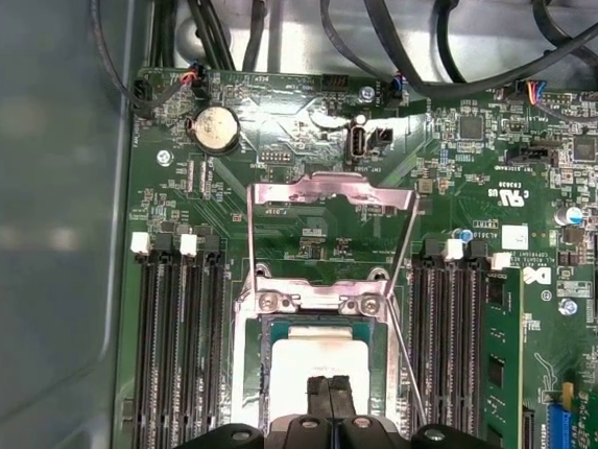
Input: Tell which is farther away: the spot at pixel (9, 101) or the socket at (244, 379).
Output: the socket at (244, 379)
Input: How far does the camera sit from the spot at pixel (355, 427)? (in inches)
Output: 4.2 inches.
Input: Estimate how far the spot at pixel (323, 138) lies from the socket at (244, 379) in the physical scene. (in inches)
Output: It's about 4.6 inches.
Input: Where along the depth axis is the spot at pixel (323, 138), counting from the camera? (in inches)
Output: Somewhere near 7.8 inches.
